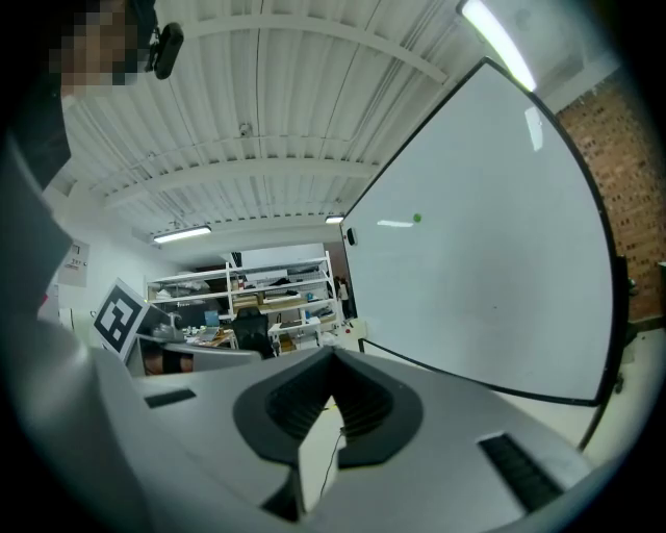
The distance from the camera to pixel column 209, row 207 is 90.8 in.
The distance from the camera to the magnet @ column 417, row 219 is 21.3 in.
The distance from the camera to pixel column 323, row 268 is 136.2 in.
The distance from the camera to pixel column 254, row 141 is 55.9 in.
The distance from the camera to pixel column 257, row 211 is 114.0 in.
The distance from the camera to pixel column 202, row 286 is 143.4 in.
